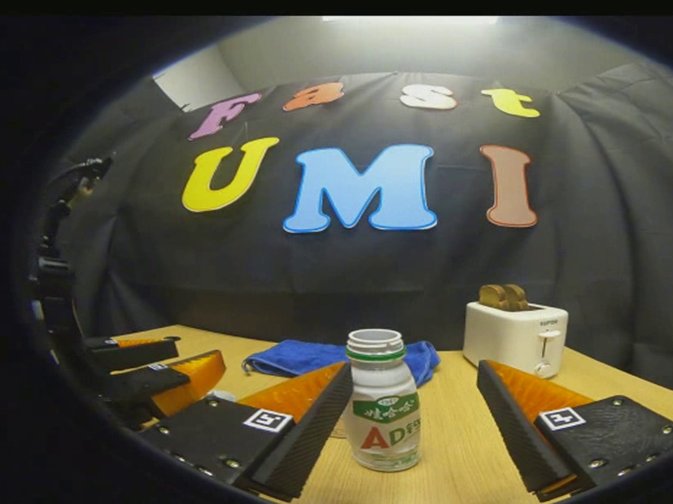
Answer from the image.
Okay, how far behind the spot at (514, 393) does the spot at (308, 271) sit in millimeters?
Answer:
536 millimeters
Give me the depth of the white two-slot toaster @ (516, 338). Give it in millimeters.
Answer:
271 millimeters
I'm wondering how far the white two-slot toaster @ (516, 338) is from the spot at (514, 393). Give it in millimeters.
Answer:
281 millimeters
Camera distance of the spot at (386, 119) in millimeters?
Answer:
599 millimeters
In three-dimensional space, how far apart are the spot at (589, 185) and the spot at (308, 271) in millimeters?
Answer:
905 millimeters
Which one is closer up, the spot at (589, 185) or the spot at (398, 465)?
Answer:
the spot at (398, 465)
